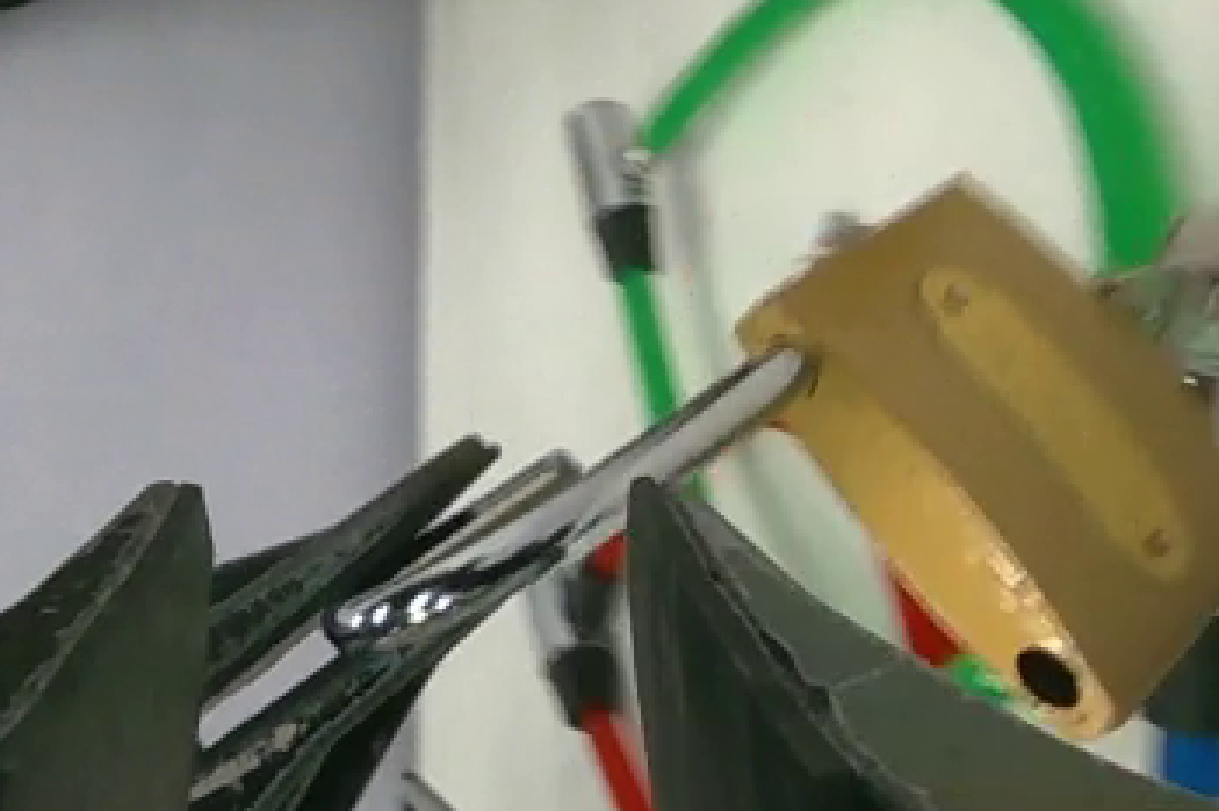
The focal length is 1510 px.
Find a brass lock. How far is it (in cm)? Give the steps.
Pixel: (1001, 422)
Opposite edges: (829, 251), (1193, 634)
Span in pixels = sqrt((1193 - 829)^2 + (634 - 251)^2) = 528 px
Real span ≈ 6.5 cm
Distance = focal length * real span / span in pixels = 1510 * 6.5 / 528 = 18.6 cm
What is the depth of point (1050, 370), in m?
0.188
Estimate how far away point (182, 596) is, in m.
0.122
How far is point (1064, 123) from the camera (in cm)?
29.9
